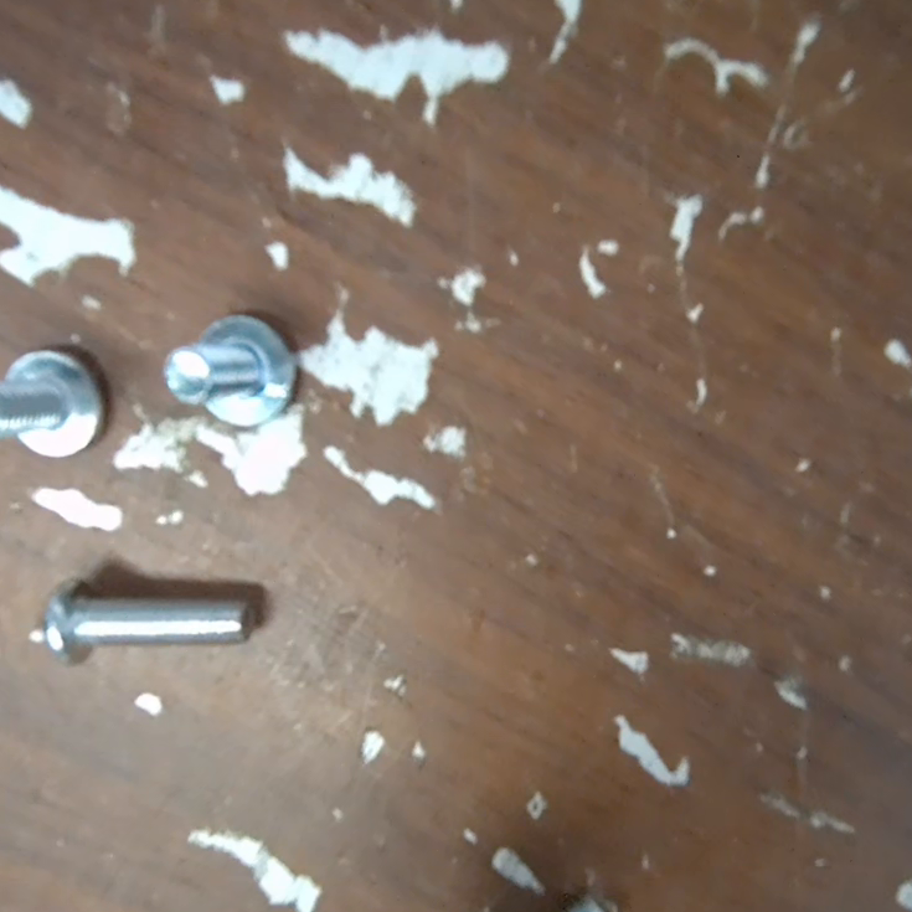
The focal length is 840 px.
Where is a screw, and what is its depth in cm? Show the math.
Position in the image: (42, 410)
Edge pixels: (24, 355), (24, 446)
Span in pixels = 446 - 355 = 91 px
Physical span ≈ 1.1 cm
Distance = focal length · physical span / span in pixels = 840 · 1.1 / 91 = 10.2 cm
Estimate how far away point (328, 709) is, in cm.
10.8
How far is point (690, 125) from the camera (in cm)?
9.2
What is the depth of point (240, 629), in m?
0.10
